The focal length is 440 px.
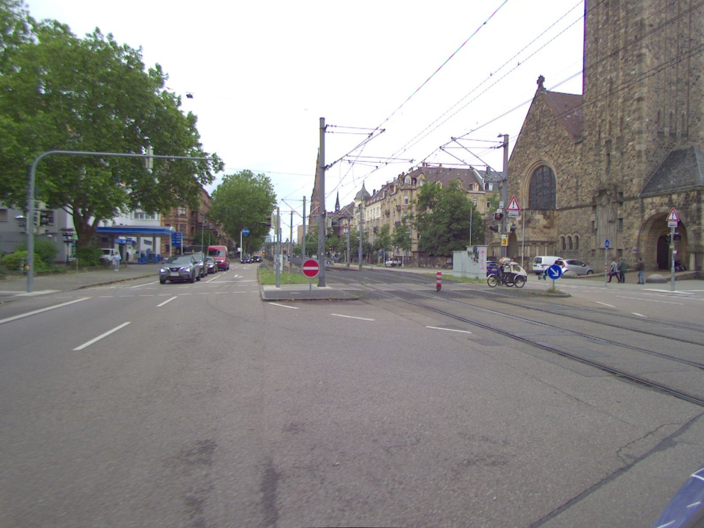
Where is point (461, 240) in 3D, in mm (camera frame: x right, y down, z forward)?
(15089, -3056, 59968)

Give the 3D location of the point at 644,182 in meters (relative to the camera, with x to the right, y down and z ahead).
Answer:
(25.13, -6.73, 37.26)

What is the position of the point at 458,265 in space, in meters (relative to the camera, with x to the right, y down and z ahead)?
(7.42, 0.11, 30.45)

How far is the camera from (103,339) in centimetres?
816

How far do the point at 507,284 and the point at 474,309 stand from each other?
10.9 metres

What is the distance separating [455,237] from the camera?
199 ft

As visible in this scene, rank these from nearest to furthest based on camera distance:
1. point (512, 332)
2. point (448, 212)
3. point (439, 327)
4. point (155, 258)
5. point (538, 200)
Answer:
point (512, 332), point (439, 327), point (538, 200), point (448, 212), point (155, 258)

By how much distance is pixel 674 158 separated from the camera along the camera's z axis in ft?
122

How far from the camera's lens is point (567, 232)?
46.1 metres

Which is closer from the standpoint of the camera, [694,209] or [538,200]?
[694,209]

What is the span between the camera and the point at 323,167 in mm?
19869

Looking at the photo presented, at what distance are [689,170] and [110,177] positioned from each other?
46.7 meters

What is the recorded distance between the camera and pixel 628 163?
38.6 metres

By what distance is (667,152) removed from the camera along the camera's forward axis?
37651 millimetres

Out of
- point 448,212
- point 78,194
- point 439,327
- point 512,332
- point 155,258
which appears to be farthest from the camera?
point 155,258

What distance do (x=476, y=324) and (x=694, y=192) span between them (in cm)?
3360

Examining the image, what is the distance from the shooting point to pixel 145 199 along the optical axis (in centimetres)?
4133

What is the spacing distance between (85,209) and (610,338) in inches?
1789

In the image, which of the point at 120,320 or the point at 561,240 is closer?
the point at 120,320

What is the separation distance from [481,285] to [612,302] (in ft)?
24.8

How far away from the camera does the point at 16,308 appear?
1296 centimetres

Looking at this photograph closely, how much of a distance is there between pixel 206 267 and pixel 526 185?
128 ft

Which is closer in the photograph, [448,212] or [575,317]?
[575,317]
